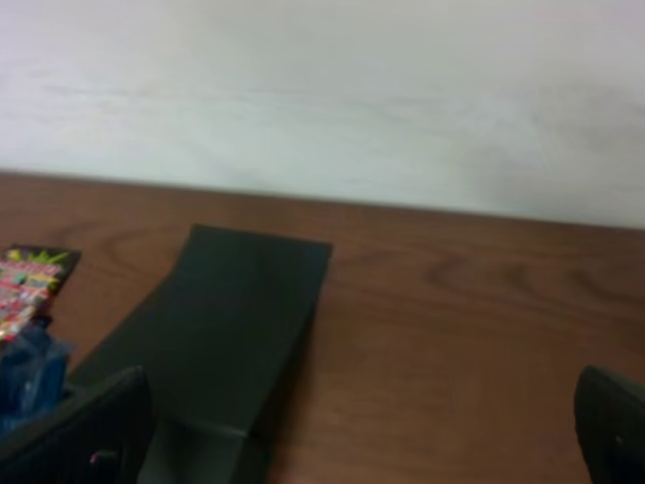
> how far is the point at (x=183, y=198) from the point at (x=446, y=354) in real life
[A] 21.4 cm
[B] 10.8 cm
[C] 42.4 cm
[D] 84.0 cm
C
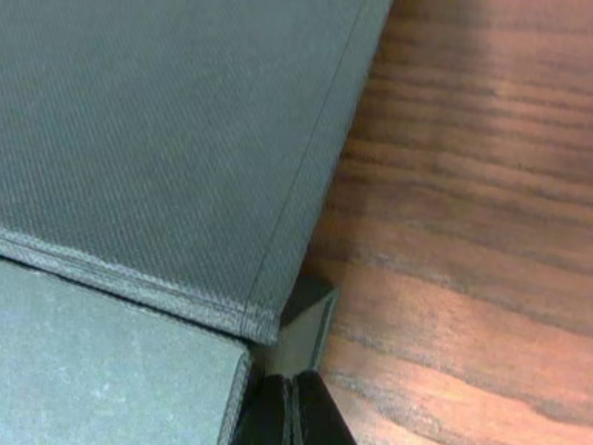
> how far is the point at (x=413, y=113) from the point at (x=575, y=237) in real life
[A] 3.0 cm
[B] 5.8 cm
B
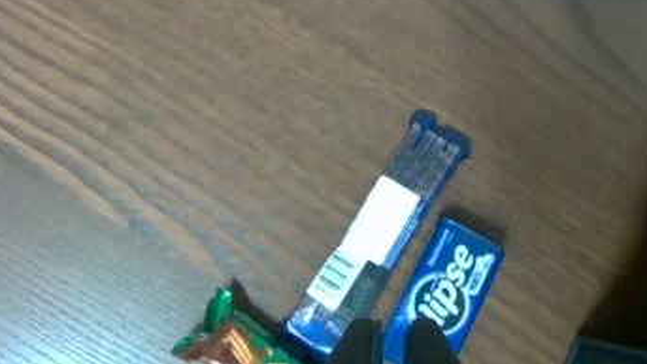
> how far is the point at (x=478, y=217) from the point at (x=595, y=336) in real life
[A] 5.7 cm
[B] 9.3 cm
B
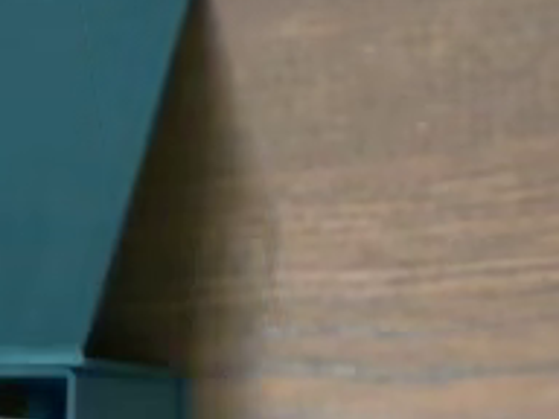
> how far is the point at (x=481, y=48) from the point at (x=435, y=80) in real life
2.1 cm
